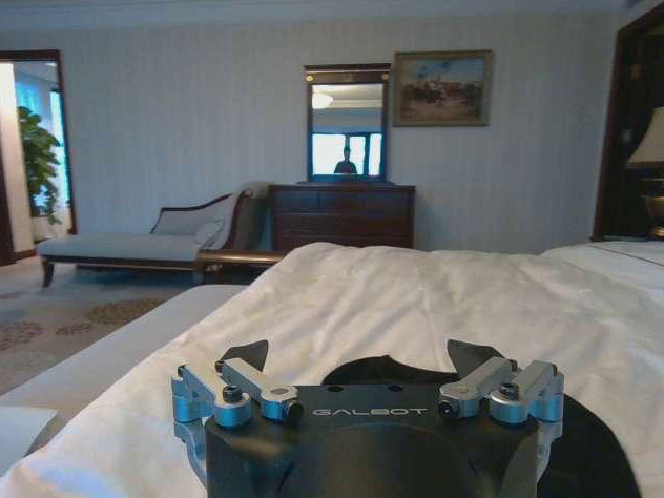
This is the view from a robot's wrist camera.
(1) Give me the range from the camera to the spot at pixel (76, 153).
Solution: 158.1 inches.
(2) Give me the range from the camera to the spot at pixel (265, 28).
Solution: 141.9 inches.
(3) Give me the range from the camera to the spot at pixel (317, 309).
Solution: 36.5 inches.
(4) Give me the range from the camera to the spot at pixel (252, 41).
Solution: 143.0 inches.
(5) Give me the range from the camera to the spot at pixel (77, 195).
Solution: 160.7 inches.
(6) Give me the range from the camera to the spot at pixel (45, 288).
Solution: 133.4 inches.
